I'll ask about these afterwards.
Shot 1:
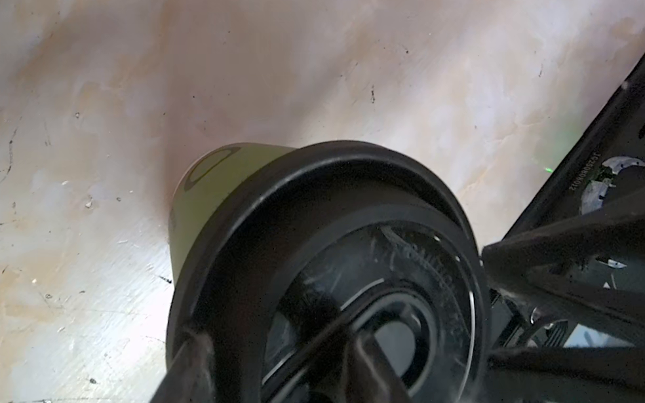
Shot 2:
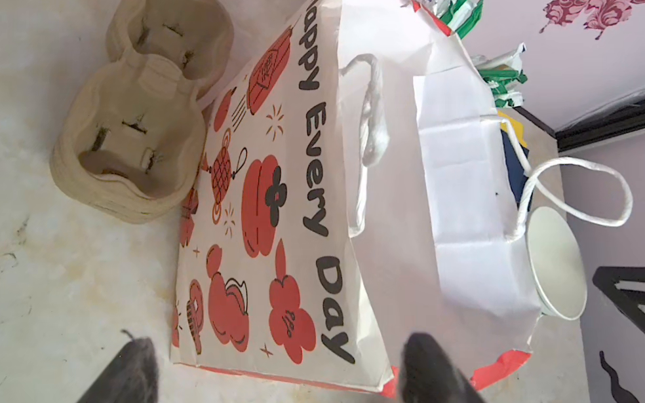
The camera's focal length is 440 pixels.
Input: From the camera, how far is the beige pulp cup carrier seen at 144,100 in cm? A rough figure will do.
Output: 35
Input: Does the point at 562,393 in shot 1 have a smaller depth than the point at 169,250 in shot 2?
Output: yes
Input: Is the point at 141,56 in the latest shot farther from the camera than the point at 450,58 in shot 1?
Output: yes
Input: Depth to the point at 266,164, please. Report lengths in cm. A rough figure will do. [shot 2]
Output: 26
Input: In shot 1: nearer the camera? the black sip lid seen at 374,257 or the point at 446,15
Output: black sip lid seen at 374,257
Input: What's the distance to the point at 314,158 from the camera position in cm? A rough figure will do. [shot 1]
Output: 11
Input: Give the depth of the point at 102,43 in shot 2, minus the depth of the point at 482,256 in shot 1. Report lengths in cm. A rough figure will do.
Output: 23
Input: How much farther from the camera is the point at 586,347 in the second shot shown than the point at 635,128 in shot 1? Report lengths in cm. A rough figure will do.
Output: 54
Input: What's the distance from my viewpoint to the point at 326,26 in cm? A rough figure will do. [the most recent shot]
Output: 22
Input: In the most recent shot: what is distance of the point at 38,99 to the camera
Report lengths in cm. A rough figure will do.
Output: 36
